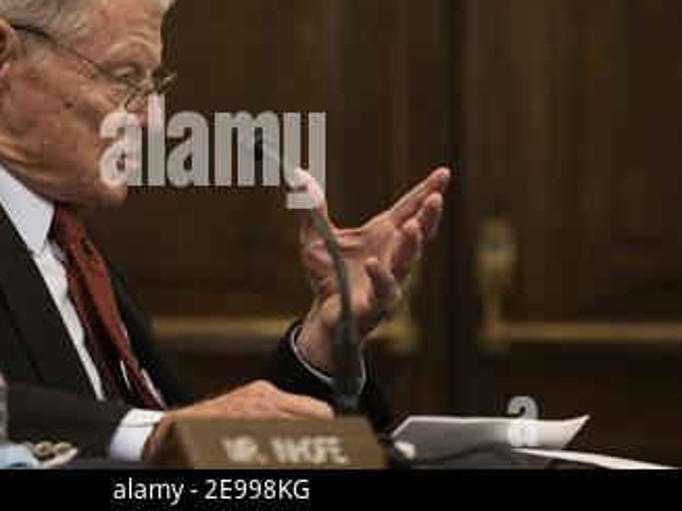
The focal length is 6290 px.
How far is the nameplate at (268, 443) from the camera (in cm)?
409.9
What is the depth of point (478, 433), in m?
4.35
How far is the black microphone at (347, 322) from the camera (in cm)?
429.4
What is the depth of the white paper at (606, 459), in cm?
436.2
